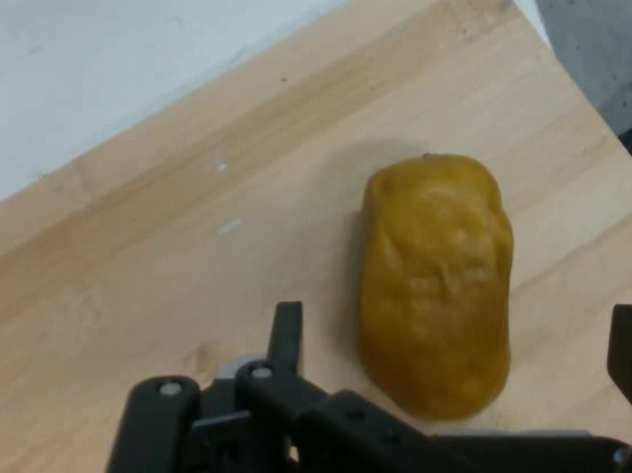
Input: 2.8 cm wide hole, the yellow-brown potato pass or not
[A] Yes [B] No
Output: B
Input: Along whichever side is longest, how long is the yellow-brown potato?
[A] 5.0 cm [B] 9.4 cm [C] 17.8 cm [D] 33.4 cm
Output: B
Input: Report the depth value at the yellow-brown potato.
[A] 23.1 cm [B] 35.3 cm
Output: A
